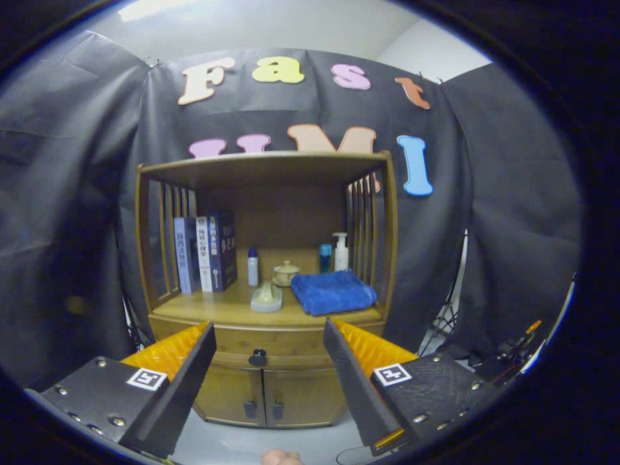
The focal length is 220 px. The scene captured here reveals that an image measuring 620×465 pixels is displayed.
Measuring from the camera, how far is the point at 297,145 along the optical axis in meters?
0.750

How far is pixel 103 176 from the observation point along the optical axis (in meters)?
0.497

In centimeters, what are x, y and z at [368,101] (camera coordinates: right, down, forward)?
(29.8, -67.5, 78.3)

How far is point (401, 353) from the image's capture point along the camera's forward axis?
0.298 feet

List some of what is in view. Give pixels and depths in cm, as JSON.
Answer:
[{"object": "lidded pot", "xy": [286, 272], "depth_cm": 63.0}, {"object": "small white bottle", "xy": [253, 267], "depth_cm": 63.7}, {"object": "folded blue towel", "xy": [333, 292], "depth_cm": 47.0}, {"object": "dark round knob", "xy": [257, 357], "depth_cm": 34.7}, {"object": "pump bottle", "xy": [341, 252], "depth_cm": 67.9}, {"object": "countertop stand books", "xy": [206, 252], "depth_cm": 55.6}]

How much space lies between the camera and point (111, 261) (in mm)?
543

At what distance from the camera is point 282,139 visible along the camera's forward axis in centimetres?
74.3

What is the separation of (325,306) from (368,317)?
10.1 centimetres

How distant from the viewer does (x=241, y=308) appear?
1.548 ft

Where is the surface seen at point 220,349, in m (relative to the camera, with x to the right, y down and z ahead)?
(-0.182, 0.291, 0.374)

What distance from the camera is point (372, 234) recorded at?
57.2cm

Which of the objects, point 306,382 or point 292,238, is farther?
point 292,238

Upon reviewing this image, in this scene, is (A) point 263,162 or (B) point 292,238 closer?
(A) point 263,162

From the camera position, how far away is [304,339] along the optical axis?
1.272ft

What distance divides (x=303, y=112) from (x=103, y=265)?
40.74 inches

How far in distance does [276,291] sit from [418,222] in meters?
0.659

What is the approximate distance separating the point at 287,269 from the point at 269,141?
1.759ft
